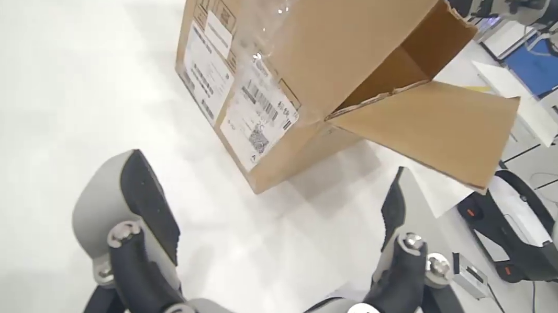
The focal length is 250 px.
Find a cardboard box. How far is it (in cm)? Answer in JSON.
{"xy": [319, 33], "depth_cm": 19.4}
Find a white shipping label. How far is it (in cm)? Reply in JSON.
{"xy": [260, 114], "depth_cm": 26.9}
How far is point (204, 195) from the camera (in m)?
0.304
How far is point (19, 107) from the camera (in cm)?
26.0
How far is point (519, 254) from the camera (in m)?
1.398
